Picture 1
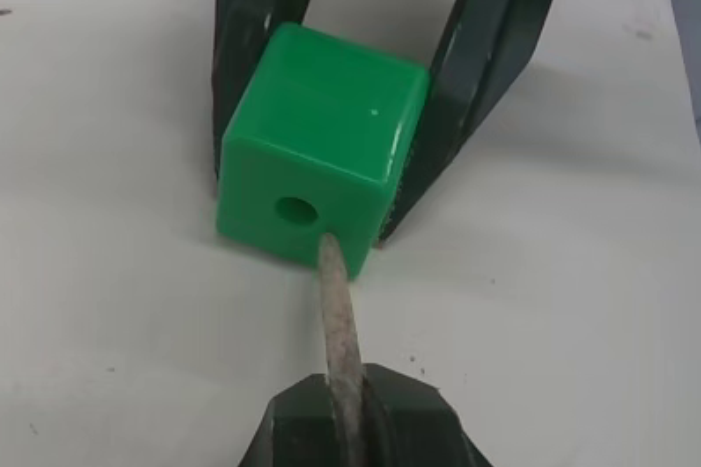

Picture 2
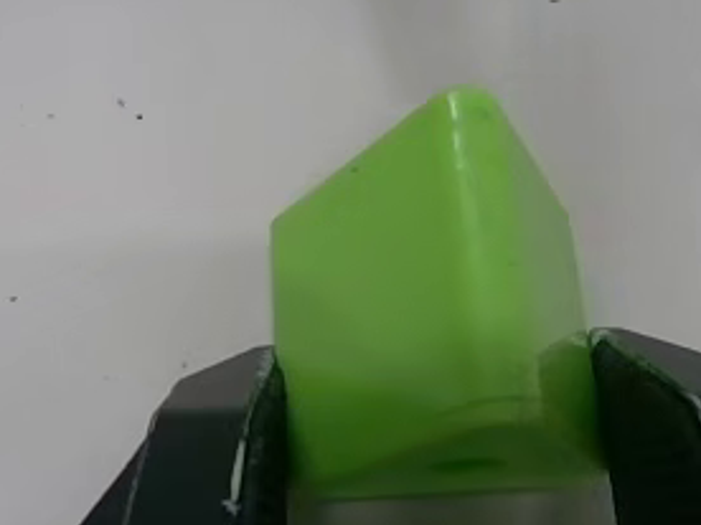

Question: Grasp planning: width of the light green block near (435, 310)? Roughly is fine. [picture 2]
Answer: 3 cm

